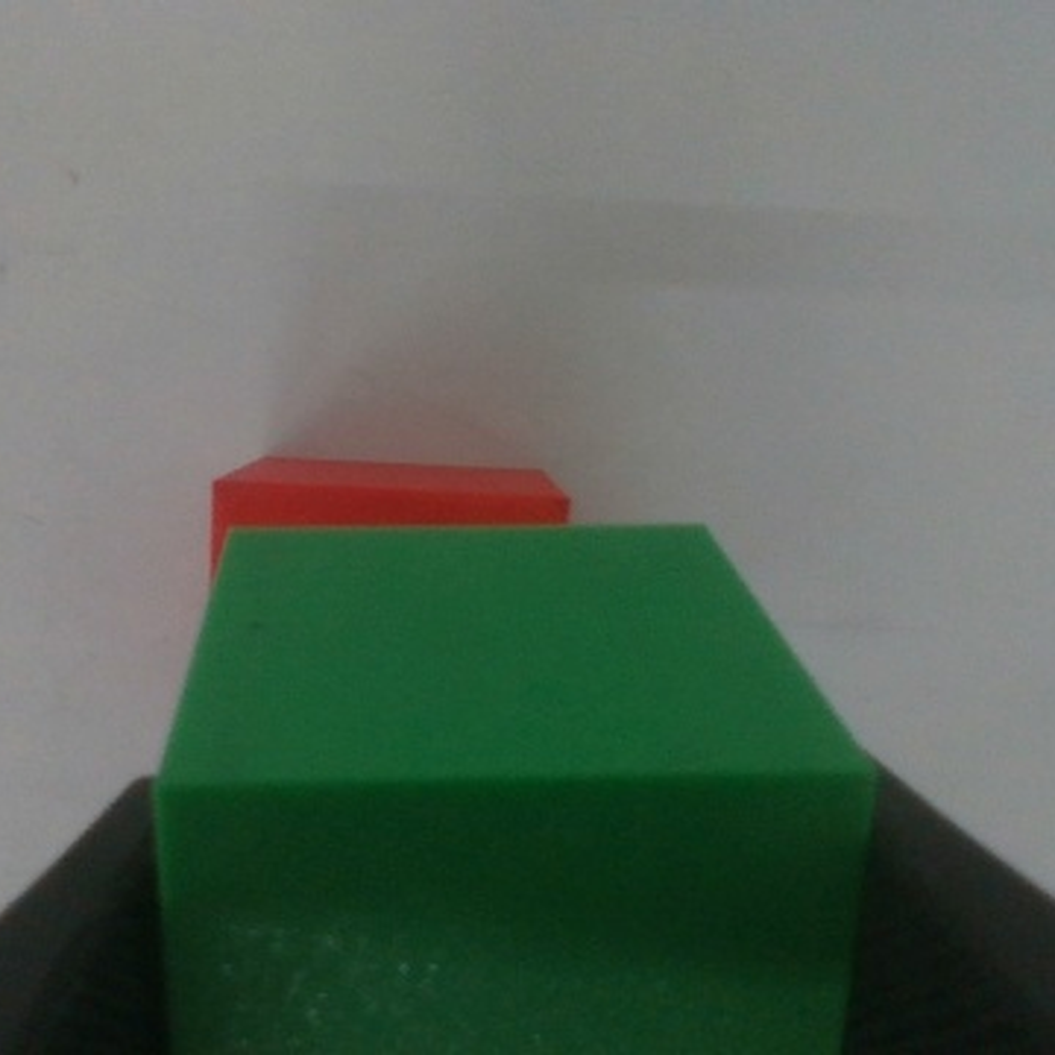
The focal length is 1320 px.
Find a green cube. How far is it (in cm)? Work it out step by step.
Pixel: (517, 775)
Opposite edges: (156, 791), (871, 791)
Span in the image = 871 - 156 = 715 px
True span ≈ 5.5 cm
Depth = focal length * true span / span in the image = 1320 * 5.5 / 715 = 10.2 cm
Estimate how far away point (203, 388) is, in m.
0.232
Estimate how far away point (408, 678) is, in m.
0.116
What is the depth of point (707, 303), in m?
0.233
